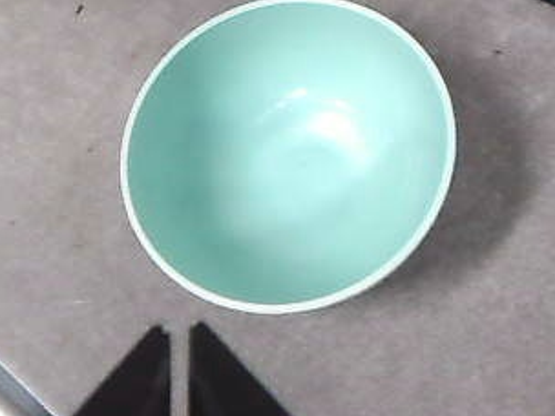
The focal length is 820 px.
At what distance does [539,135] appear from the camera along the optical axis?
1.079 feet

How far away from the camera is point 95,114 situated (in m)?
0.379

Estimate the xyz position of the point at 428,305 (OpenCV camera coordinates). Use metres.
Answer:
(0.056, 0.036, 0.321)

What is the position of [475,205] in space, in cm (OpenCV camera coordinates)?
(7.5, -0.1, 32.8)

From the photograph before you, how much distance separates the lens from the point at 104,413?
94 millimetres

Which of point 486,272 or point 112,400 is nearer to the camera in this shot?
point 112,400

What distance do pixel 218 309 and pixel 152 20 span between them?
0.143 meters

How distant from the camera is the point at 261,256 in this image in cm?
33.0

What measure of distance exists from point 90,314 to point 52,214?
0.052m

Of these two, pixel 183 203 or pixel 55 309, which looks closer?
pixel 183 203

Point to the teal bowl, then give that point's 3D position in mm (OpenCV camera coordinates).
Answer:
[289, 150], at (5, -24, 347)

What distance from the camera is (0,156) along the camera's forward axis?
38.3cm

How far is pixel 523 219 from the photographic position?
1.055 ft

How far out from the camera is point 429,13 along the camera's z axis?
1.163 feet

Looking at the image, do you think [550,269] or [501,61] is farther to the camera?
[501,61]

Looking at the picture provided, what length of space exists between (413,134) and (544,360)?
3.56 inches

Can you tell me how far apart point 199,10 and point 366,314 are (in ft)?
0.529

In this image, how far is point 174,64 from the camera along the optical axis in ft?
1.045
